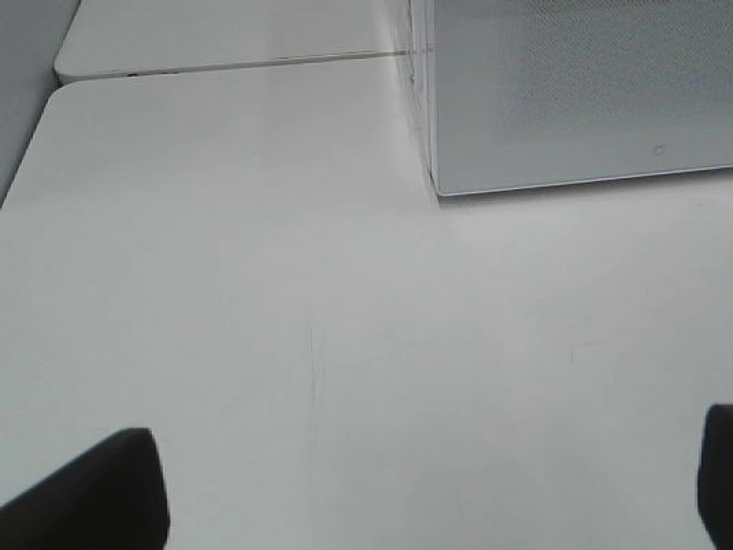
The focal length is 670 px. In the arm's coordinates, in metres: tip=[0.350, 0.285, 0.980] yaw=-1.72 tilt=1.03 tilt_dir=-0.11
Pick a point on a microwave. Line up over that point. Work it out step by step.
Microwave: at (540, 92)
Going straight down, the gripper lands: below the picture
Error right in the picture ≈ 0.066 m
Error up in the picture ≈ 0.354 m
Picture right, in the arm's axes = (cos(yaw), sin(yaw)) = (cos(-1.72), sin(-1.72)) = (-0.149, -0.989)
Picture up, in the arm's axes = (-sin(yaw), cos(yaw)) = (0.989, -0.149)
Move = error right × picture right + error up × picture up = 0.066 × (-0.149, -0.989) + 0.354 × (0.989, -0.149) = (0.340, -0.118) m
Goal = tip + move = (0.350, 0.285) + (0.340, -0.118) = (0.690, 0.167) m
Distance to move = √(0.340² + (-0.118)²) = 0.360 m
Lined up to begin with (within 0.02 m)? 0.360 ≥ 0.02, so no
